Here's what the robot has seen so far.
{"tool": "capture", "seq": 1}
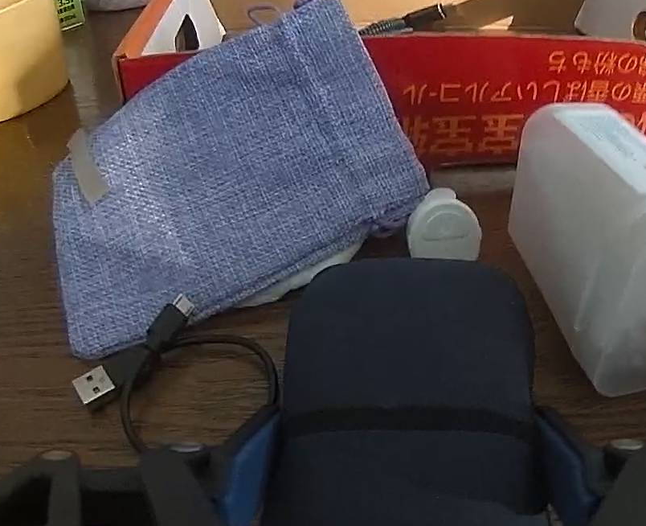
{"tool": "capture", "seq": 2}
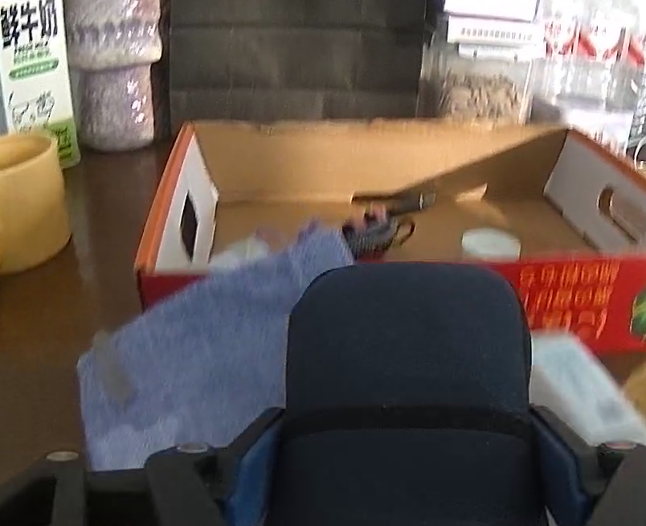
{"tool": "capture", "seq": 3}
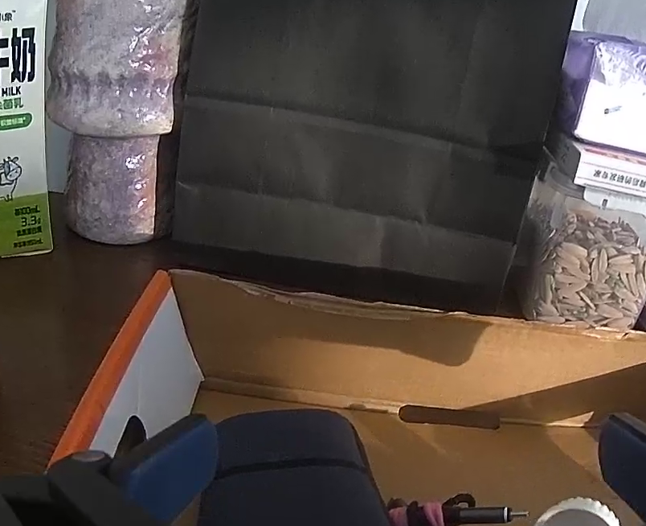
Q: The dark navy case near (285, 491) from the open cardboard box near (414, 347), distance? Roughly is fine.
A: 127 millimeters.
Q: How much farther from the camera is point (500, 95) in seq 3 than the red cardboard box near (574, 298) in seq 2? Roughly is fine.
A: 86 millimeters.
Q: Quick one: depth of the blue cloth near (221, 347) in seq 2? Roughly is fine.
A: 254 millimeters.
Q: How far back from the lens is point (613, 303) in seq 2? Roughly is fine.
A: 298 millimeters.
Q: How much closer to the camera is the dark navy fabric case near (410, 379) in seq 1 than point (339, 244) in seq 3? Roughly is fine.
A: 306 millimeters.
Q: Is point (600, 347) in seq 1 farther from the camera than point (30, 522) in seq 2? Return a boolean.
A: True
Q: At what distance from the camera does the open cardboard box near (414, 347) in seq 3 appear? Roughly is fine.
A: 308 millimeters.
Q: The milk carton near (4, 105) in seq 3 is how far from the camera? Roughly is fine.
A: 375 millimeters.
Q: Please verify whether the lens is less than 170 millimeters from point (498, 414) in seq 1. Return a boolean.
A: True
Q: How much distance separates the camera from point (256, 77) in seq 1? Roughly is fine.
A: 218 millimeters.
